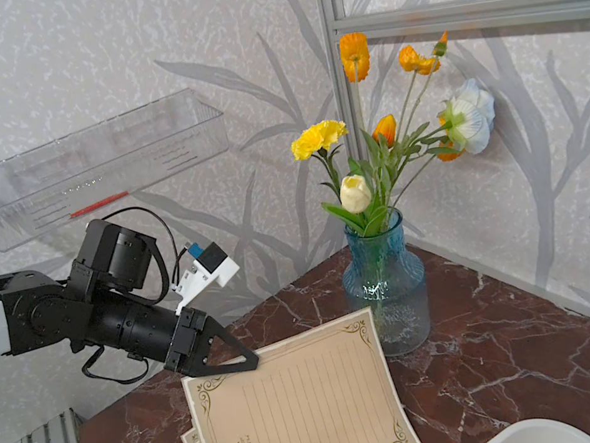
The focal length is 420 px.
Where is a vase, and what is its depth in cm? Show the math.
Location: (385, 272)
Edges: (348, 302), (424, 271)
Size in pixels = sqrt((424 - 348)^2 + (302 - 271)^2) = 82 px
True size: about 11.6 cm
Depth = focal length * true size / size in pixels = 420 * 11.6 / 82 = 59.4 cm
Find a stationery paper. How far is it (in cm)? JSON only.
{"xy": [302, 425], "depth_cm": 52.5}
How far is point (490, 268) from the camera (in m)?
0.739
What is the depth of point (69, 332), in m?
0.417
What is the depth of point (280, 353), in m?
0.523
